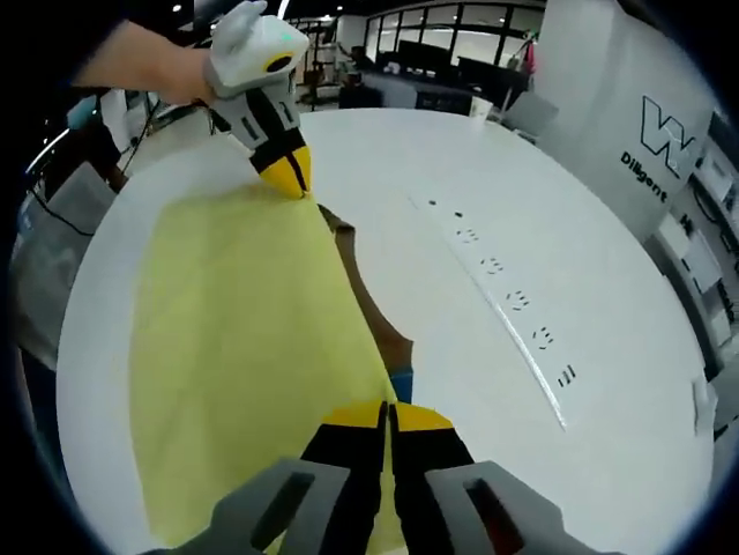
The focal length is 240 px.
Prompt: Which one's nearer, the yellow garment near 243,335 or the surface at 389,115?
Response: The yellow garment near 243,335

Prompt: Need the camera-distance difference: the brown template near 375,312 minus the surface at 248,353. (in mm)
Response: 34 millimeters

Prompt: How far does the surface at 338,246 lie from the point of view of this shot (mm)?
Response: 206 millimeters

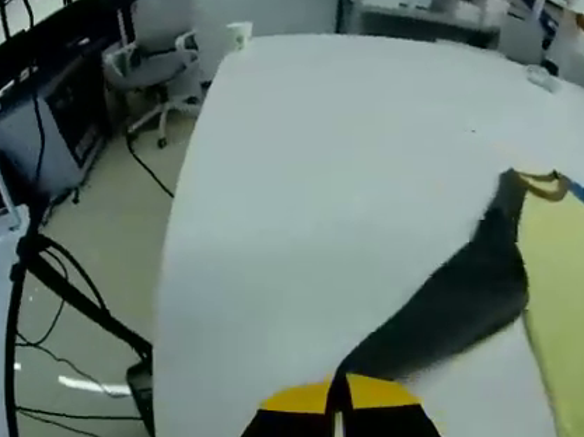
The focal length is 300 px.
Prompt: Which one's nearer, the surface at 542,146 or the surface at 160,18?
Response: The surface at 542,146

Prompt: Need the camera-distance difference: the surface at 231,62 minus the surface at 265,93. (in mm)
Response: 141 millimeters

Prompt: How far does the surface at 511,332 lie from the point of view of this shot (mm)?
Response: 221 millimeters

